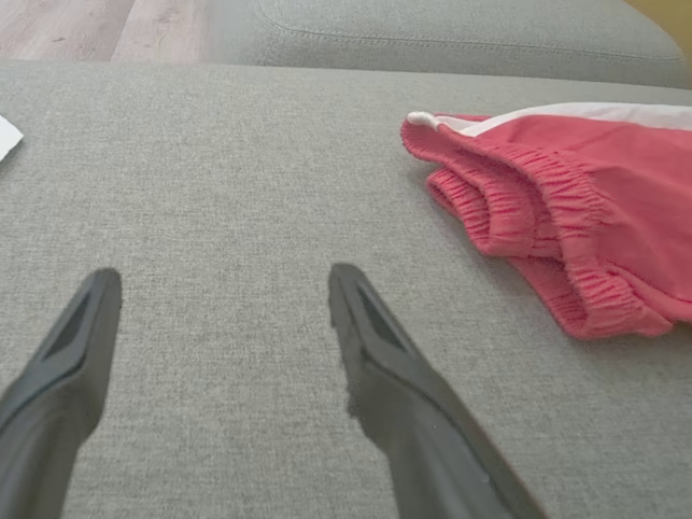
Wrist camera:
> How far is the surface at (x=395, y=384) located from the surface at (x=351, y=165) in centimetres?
21.9
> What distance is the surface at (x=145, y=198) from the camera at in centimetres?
23.6
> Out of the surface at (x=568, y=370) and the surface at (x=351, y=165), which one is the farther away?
surface at (x=351, y=165)
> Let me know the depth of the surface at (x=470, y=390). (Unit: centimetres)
20.1
